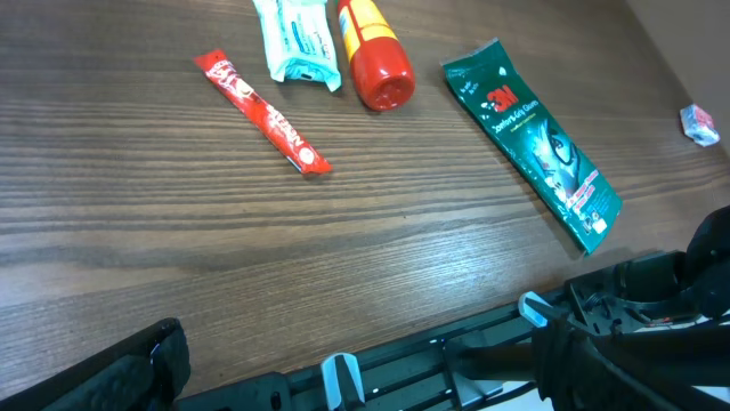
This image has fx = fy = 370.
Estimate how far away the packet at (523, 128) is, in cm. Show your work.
Actual span ≈ 28.9 cm
Opposite edges: (467, 54), (606, 235)
Span in pixels = √((606 - 467)² + (235 - 54)²) = 228 px
Depth = focal length × actual span / span in pixels = 370 × 28.9 / 228 = 46.9 cm
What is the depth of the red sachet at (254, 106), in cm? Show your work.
Actual span ≈ 14.8 cm
Opposite edges: (206, 55), (318, 173)
Span in pixels = √((318 - 206)² + (173 - 55)²) = 163 px
Depth = focal length × actual span / span in pixels = 370 × 14.8 / 163 = 33.6 cm
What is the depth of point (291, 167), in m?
0.34
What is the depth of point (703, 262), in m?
0.32
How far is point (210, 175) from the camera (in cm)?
30.6
